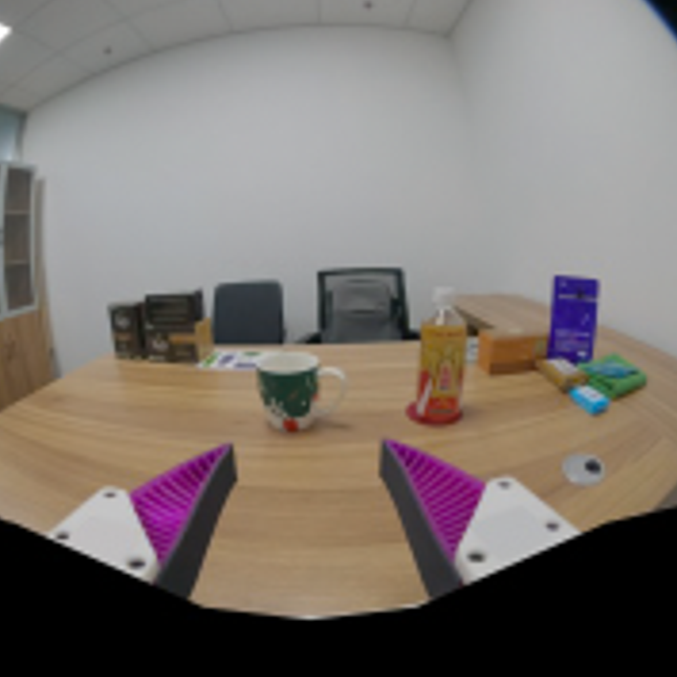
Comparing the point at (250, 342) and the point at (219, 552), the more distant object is the point at (250, 342).
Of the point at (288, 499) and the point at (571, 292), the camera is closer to the point at (288, 499).
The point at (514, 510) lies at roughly 7.7 cm from the camera.
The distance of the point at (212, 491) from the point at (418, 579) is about 20.4 cm.
